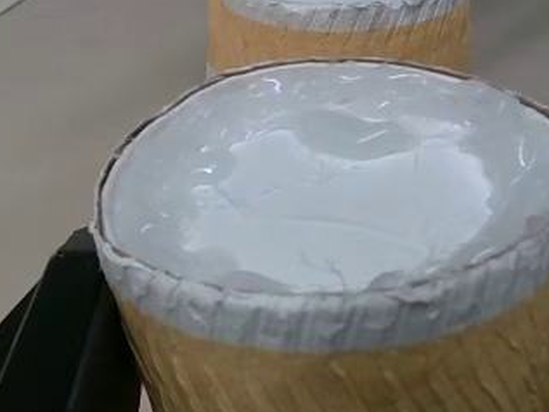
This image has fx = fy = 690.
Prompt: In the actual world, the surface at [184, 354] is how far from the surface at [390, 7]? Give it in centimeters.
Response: 8.8cm

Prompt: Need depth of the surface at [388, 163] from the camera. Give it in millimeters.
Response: 79mm

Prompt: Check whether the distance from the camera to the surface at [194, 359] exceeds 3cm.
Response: yep

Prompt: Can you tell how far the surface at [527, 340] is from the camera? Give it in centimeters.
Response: 6.2cm

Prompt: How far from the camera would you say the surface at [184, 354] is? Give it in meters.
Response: 0.062m

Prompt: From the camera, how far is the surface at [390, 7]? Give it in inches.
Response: 5.0in

